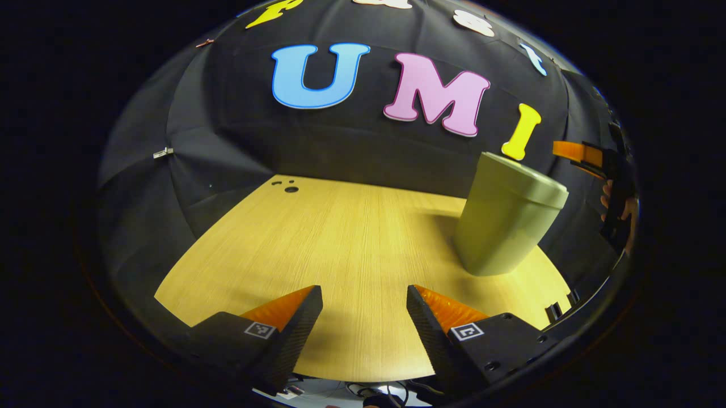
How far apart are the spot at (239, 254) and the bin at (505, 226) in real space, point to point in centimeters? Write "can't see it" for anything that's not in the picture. 57.0 centimetres
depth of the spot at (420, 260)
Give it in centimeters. 41.8 centimetres
